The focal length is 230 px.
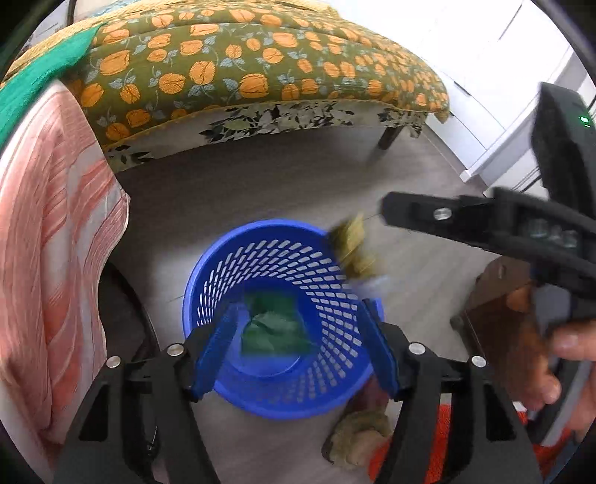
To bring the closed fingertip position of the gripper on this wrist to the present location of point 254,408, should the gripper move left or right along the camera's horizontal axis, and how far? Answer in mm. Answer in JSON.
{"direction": "left", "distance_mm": 44}

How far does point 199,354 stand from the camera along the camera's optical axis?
2.78 inches

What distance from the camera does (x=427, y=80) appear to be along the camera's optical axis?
53.9 centimetres

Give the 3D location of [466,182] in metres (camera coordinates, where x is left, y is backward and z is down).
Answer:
(-1.154, -1.202, -0.456)

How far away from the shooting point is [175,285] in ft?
1.525

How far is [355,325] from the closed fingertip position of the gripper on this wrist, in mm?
233

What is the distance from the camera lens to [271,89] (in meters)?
0.313

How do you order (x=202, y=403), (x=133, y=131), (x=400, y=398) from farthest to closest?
(x=202, y=403) > (x=133, y=131) > (x=400, y=398)

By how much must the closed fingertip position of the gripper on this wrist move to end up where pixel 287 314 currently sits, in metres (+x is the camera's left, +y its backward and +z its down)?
(0.020, -0.305, 0.092)

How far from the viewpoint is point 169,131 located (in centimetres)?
36.3

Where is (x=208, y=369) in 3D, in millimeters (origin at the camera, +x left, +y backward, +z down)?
(33, -71, 44)

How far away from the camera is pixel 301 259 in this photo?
37.9 centimetres

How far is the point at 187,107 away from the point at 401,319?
715 mm

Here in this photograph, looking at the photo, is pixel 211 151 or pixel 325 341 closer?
pixel 325 341

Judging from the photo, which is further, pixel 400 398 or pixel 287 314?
pixel 287 314

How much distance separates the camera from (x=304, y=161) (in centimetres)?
75.7

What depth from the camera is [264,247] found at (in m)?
0.347

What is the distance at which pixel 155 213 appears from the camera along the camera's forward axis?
20.46 inches

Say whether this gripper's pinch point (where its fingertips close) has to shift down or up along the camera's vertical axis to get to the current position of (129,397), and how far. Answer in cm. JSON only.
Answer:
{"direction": "down", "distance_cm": 1.8}

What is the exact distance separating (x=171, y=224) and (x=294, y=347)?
0.423 meters

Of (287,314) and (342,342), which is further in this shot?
(287,314)

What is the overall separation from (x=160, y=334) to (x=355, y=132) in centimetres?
109.7

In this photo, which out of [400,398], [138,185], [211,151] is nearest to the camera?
[400,398]

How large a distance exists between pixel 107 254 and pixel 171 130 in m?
0.275

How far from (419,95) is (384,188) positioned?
1.301 ft

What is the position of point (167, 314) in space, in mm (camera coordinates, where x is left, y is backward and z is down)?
(288, -432, 144)

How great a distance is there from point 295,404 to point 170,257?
1.418 ft
